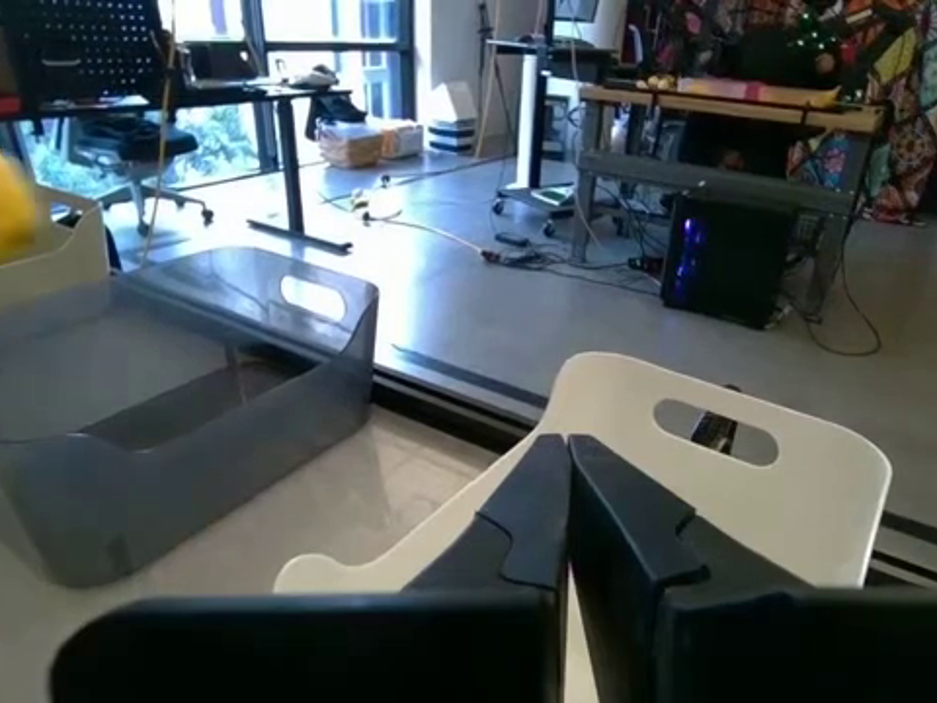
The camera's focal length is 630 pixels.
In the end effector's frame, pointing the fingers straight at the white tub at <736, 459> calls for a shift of 8.8 cm right and 8.8 cm down.
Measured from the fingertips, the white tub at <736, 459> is 19.6 cm away.
